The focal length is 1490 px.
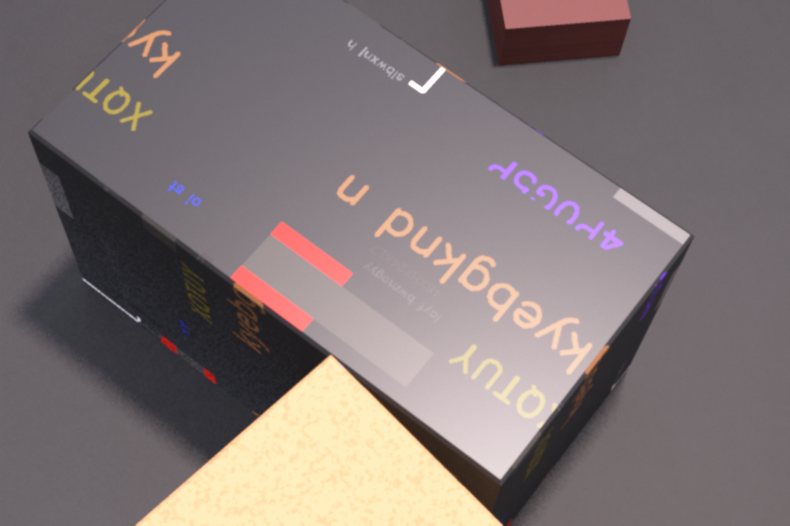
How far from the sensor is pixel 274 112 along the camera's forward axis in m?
0.323

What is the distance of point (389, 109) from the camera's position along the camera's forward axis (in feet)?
1.063

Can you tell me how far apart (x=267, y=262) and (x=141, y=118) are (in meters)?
0.044

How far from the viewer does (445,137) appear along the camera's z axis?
32.2cm

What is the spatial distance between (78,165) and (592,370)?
11.6 centimetres

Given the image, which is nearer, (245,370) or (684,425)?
(245,370)

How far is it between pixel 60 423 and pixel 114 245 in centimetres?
5.9

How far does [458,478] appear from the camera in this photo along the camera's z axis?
0.305 m

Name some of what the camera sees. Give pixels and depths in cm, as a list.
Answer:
- box [355,230]: 31.1 cm

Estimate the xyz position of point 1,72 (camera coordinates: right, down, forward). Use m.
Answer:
(-0.111, -0.054, 0.418)

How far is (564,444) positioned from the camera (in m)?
0.361

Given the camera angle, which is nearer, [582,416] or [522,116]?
[582,416]

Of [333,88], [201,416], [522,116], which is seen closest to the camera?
[333,88]

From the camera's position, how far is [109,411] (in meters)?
0.377

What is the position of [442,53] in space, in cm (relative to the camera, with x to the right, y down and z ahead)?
(1.4, -6.0, 42.6)

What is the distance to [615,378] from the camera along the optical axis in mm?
370

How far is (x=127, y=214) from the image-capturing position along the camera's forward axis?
31.7 centimetres
